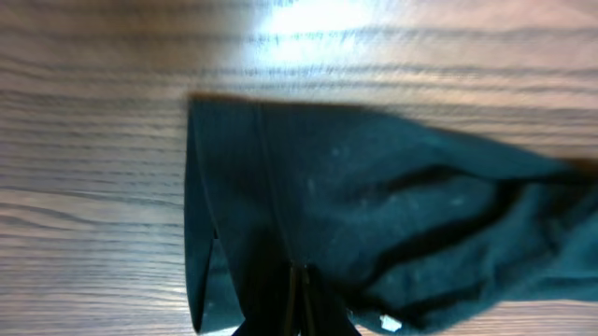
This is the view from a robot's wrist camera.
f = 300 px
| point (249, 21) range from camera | 11.0 cm |
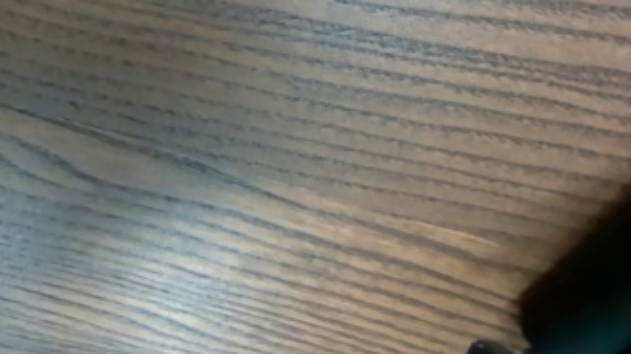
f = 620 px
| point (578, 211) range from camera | 20.8 cm |
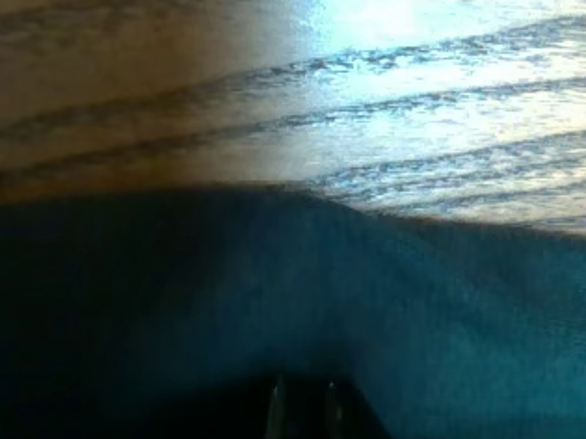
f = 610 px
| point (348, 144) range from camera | 9.0 cm |
